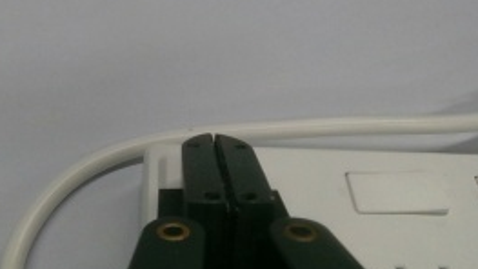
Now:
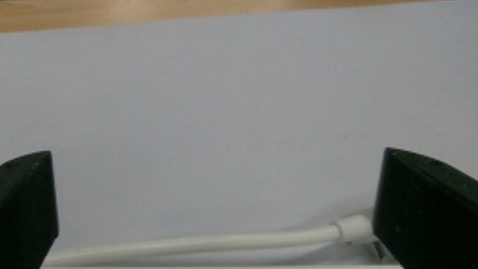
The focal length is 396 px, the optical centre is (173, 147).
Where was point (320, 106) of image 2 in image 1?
out of view
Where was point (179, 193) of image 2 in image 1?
[293, 73]
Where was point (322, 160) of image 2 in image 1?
[461, 40]
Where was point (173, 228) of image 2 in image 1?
[291, 111]
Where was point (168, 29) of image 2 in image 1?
out of view
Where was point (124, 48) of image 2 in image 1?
out of view
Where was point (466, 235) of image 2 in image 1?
on the gripper
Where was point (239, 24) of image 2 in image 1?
out of view
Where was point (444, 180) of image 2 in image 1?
on the gripper
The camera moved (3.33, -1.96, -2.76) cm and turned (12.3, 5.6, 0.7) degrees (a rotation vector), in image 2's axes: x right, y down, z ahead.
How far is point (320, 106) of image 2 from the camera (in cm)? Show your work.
Match in image 1: out of view, so can't triangulate
Estimated depth ≈ 29.5 cm
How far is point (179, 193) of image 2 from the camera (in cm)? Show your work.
Match in image 1: (293, 73)
Lens distortion: small
With the camera's turn undone = (293, 73) rotated by (-12.3, -5.6, -0.7) degrees = (250, 158)
Disparity in x = 250 - 179 = 71 px
Pixels from centre = 250 - 173 = 77 px
Depth = (focal length × move right - pixels from centre × move ahead) / disparity = (396 × 3.33 - 77 × (-2.76)) / 71 = (1318.68 - (-212.52)) / 71 = 1531.2 / 71 = 21.6 cm
